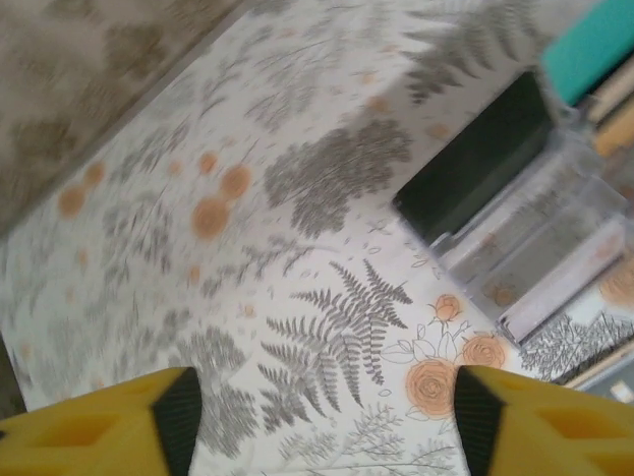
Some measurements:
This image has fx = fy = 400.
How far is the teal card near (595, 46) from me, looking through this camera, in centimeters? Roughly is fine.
The camera is 19 centimeters from the teal card near (595, 46).
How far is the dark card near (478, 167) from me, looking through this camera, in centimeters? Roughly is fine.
The camera is 20 centimeters from the dark card near (478, 167).
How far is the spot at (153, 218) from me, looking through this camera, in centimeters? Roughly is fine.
The camera is 39 centimeters from the spot at (153, 218).
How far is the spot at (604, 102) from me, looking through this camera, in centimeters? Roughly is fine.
The camera is 19 centimeters from the spot at (604, 102).
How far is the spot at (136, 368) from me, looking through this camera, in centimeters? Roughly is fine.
The camera is 37 centimeters from the spot at (136, 368).
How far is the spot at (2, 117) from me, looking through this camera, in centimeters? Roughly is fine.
The camera is 38 centimeters from the spot at (2, 117).
